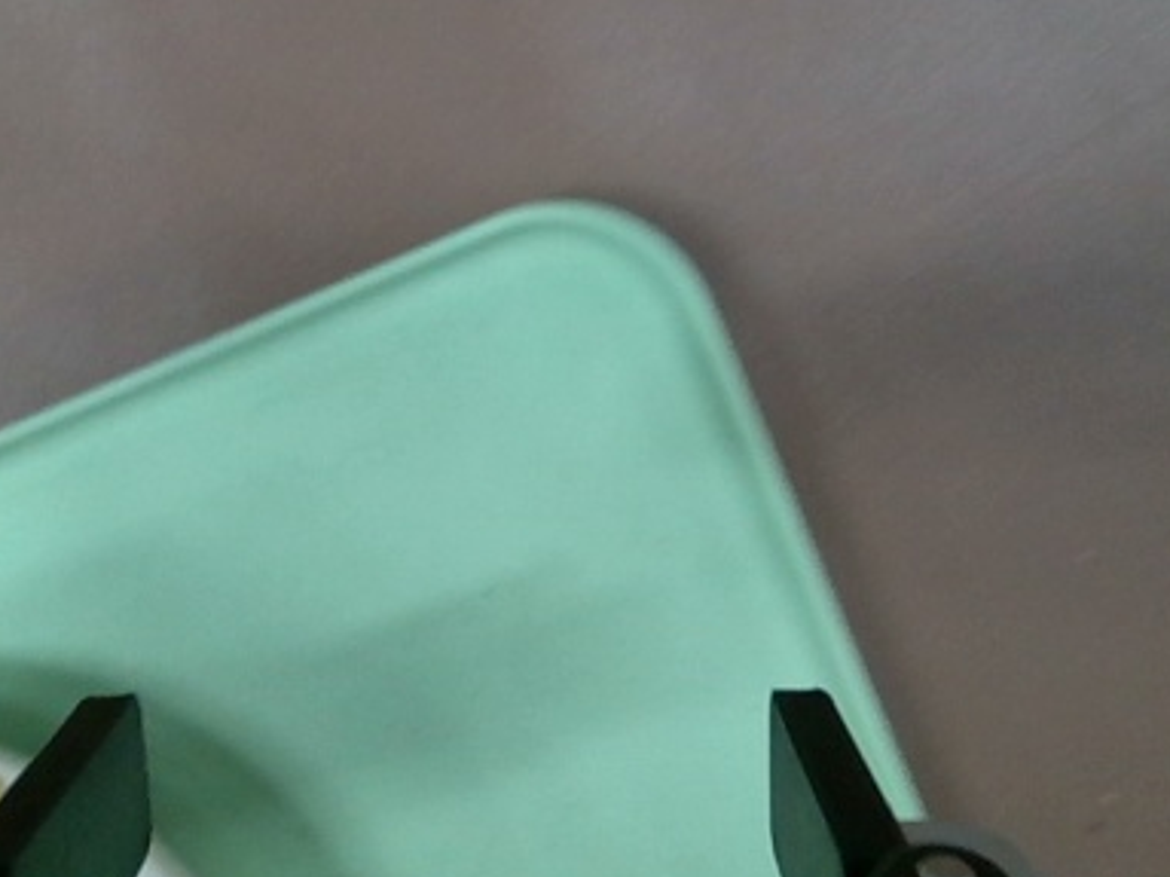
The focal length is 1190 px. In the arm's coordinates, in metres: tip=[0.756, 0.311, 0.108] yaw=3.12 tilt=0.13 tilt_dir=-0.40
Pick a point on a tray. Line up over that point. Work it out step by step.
Tray: pixel (438, 557)
Where the gripper would land: (539, 524)
Gap right in the image ≈ -0.023 m
Gap up in the image ≈ -0.008 m
Image right, in the arm's axes = (cos(yaw), sin(yaw)) = (cos(3.12), sin(3.12)) = (-1.000, 0.022)
Image up, in the arm's axes = (-sin(yaw), cos(yaw)) = (-0.022, -1.000)
Move = gap right × image right + gap up × image up = -0.023 × (-1.000, 0.022) + (-0.008) × (-0.022, -1.000) = (0.023, 0.007) m
Goal = tip + move = (0.756, 0.311) + (0.023, 0.007) = (0.779, 0.318) m
Length of the move = √(0.023² + 0.007²) = 0.024 m
Lined up before moving (within 0.02 m)? 0.024 ≥ 0.02, so no
